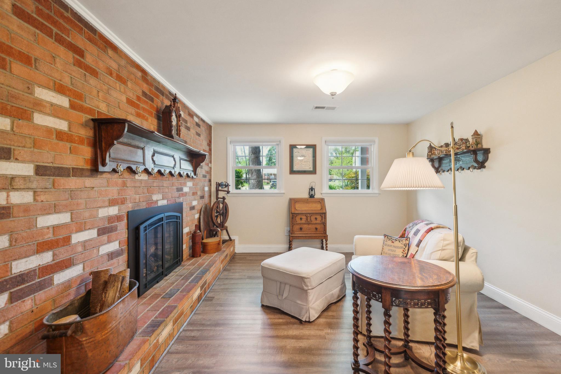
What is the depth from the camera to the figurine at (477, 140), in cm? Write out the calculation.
Opposite edges: (476, 129), (477, 148)
Real size across the line of sight ≈ 21.0 cm
Size in the image = √((477 - 476)² + (148 - 129)²) = 19 px
Focal length ≈ 230 px
Depth = focal length × real size / size in the image = 230 × 21.0 / 19 = 254.2 cm
